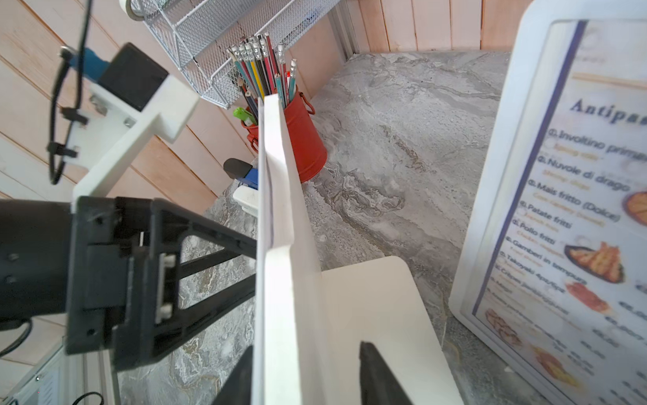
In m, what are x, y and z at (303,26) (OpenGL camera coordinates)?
(-0.037, 0.285, -0.465)

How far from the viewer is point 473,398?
205 millimetres

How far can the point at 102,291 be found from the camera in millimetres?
117

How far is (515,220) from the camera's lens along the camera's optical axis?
0.154 meters

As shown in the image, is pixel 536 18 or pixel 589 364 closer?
pixel 536 18

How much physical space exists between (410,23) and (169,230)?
588 mm

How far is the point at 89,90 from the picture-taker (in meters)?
0.145

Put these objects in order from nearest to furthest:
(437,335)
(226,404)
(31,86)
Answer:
(226,404)
(437,335)
(31,86)

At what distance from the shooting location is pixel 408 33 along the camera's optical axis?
1.817 ft

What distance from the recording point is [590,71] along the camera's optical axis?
10.4cm

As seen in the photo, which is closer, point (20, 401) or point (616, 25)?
point (616, 25)

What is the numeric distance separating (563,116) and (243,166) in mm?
401

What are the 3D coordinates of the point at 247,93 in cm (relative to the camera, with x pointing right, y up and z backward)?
(-10.7, 14.1, -36.7)

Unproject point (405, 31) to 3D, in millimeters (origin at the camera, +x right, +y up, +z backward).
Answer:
(165, 325, -557)

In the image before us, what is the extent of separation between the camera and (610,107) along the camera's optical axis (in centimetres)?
10.4

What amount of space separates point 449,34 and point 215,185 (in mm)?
534

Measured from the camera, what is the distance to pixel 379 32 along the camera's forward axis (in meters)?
0.598

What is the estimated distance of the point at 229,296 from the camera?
0.488 feet

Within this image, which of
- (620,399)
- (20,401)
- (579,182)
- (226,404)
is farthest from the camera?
(20,401)

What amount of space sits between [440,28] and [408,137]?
25.3cm

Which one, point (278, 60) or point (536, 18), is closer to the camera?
point (536, 18)

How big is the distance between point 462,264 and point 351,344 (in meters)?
0.130

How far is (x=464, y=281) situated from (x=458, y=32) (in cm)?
45.7
